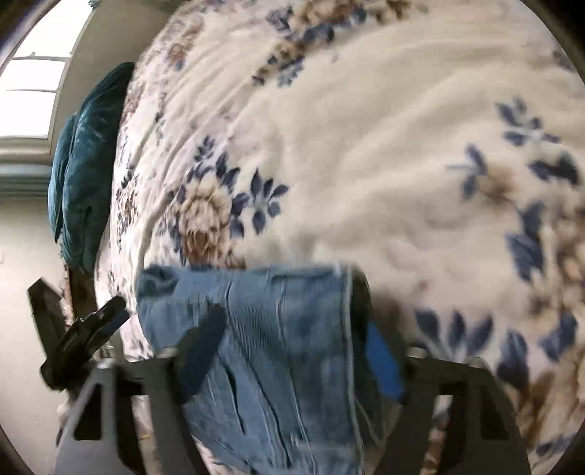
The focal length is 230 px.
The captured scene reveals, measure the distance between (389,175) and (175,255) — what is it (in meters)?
0.31

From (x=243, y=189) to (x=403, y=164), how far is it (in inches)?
6.39

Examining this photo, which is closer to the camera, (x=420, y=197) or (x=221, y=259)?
(x=420, y=197)

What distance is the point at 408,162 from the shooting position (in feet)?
0.46

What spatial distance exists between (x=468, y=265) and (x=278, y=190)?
6.77 inches

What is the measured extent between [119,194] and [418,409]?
809 millimetres

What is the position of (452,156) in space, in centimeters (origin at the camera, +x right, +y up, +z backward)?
(11.4, 6.4, -11.8)

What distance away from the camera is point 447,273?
0.12 m

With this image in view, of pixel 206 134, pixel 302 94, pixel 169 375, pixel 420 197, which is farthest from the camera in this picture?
pixel 206 134

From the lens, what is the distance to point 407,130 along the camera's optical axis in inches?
5.47

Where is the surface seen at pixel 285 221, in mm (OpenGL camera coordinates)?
(-5, 25, -203)

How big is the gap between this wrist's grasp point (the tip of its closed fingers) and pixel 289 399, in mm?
72

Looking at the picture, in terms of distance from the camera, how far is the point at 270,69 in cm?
22.1

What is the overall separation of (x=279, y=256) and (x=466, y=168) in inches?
6.77

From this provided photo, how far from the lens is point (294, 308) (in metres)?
0.13

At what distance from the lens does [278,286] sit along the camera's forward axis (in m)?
0.15

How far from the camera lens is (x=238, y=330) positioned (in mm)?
158

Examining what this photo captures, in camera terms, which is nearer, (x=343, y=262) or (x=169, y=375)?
(x=169, y=375)

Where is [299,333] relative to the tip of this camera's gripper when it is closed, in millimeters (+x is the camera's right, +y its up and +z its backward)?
(5, -15, -2)

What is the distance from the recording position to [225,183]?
25.2cm

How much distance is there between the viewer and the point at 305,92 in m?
0.19

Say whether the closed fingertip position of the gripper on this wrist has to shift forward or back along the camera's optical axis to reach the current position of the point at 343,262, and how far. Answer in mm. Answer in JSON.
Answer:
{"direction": "forward", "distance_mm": 40}

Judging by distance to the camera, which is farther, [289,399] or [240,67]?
[240,67]

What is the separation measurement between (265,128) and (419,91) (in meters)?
0.16

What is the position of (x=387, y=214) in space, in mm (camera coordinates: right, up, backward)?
(69, 25, -149)

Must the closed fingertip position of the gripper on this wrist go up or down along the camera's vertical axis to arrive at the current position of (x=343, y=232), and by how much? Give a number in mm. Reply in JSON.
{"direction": "up", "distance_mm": 49}

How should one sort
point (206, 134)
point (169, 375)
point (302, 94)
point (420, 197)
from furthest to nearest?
point (206, 134) > point (302, 94) > point (420, 197) > point (169, 375)
